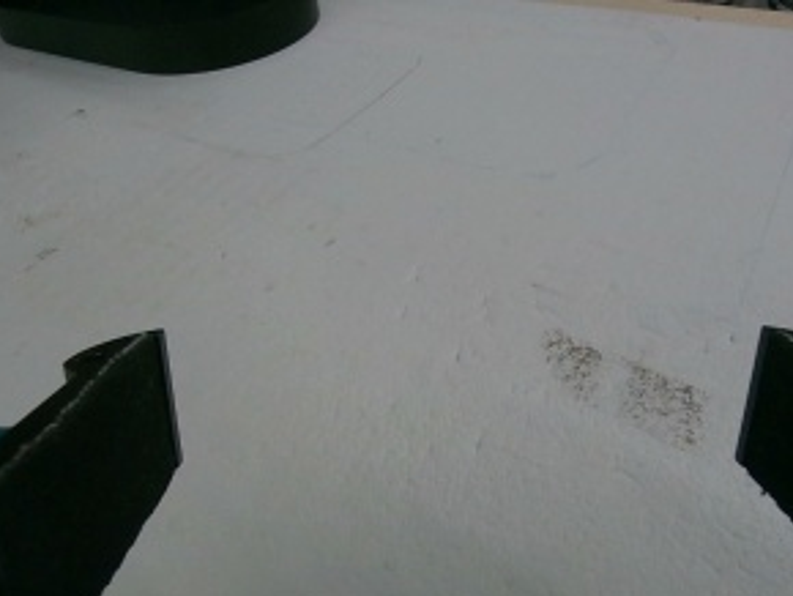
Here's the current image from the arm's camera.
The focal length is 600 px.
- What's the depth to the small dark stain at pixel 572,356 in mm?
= 189
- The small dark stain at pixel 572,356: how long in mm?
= 23
